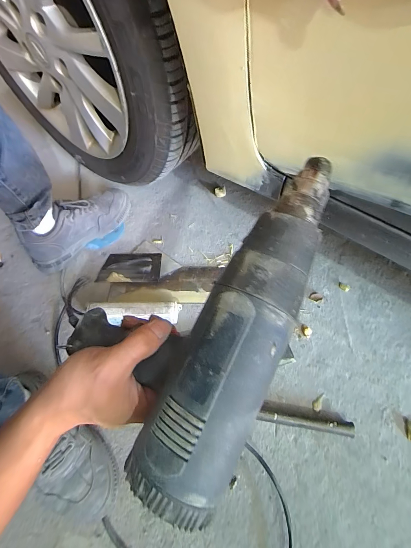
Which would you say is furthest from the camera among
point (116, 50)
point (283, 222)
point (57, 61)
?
point (57, 61)

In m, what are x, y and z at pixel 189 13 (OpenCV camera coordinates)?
(-0.016, -0.267, 0.272)

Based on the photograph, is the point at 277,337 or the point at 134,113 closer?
the point at 277,337

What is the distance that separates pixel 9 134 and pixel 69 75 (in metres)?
0.166

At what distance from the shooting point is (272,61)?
26.7 centimetres

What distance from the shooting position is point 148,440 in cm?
17.6

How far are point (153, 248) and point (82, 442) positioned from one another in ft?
1.284

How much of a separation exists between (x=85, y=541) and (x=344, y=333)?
546mm

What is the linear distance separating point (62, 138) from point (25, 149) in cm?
27.4

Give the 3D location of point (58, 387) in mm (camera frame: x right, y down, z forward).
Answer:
(-112, 87, 204)

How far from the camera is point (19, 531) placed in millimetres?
403

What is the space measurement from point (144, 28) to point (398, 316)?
655 mm

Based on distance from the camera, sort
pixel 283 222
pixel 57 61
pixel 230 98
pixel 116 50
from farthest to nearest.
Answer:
1. pixel 57 61
2. pixel 116 50
3. pixel 230 98
4. pixel 283 222

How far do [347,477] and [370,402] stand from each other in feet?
0.411

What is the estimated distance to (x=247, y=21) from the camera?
0.818 feet

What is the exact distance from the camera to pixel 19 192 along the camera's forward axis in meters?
0.470

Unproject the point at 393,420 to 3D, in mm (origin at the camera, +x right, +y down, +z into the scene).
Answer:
(316, 247, 469)

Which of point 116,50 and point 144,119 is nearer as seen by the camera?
point 116,50

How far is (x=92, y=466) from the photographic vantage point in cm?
40.1

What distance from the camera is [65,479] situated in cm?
39.2

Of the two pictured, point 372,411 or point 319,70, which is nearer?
point 319,70

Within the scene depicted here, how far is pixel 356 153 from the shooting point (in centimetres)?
29.5

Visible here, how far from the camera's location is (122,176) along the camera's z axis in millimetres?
648
